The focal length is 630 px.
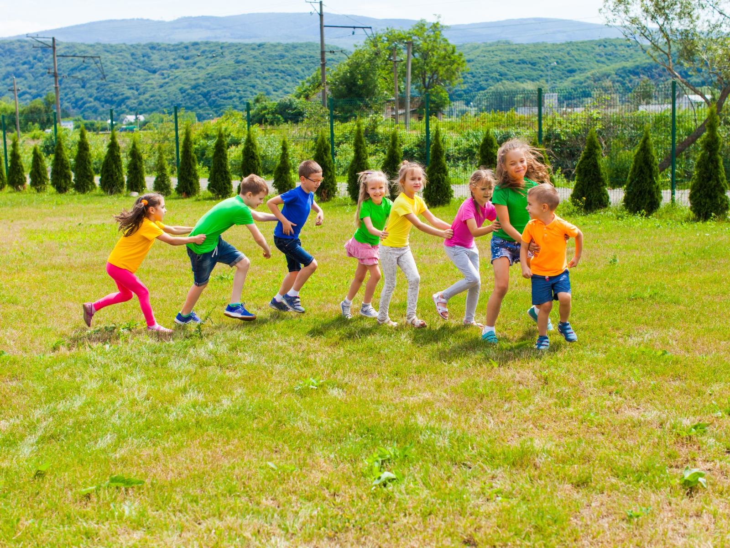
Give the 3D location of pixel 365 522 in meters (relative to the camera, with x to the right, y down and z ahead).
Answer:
(0.00, 1.22, 3.11)

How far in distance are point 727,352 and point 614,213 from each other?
29.4 ft

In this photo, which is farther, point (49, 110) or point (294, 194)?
point (49, 110)

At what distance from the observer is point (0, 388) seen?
484 cm

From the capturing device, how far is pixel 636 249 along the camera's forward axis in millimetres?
9906

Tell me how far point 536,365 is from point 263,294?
372cm

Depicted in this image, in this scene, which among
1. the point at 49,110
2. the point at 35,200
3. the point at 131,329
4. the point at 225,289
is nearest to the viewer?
the point at 131,329

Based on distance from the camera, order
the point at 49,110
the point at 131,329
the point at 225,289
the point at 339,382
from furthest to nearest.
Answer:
the point at 49,110, the point at 225,289, the point at 131,329, the point at 339,382

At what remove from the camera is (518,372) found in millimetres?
5047

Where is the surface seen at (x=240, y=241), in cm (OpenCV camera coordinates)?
(-225, -58, 1142)

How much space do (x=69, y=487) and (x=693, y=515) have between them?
3238 mm

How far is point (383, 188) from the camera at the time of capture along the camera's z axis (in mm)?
6367

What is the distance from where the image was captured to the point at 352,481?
347 cm

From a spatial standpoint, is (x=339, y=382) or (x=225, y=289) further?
(x=225, y=289)

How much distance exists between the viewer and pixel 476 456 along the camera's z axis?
12.2 ft

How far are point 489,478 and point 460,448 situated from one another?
326 millimetres

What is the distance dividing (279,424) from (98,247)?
8.11 m

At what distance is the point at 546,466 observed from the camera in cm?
357

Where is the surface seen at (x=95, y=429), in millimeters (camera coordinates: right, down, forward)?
(-1774, 1018, 4156)

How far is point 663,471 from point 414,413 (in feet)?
5.14

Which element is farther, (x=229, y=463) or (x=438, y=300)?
(x=438, y=300)

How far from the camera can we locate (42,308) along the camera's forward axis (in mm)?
7129

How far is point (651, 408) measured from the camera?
4.27 metres
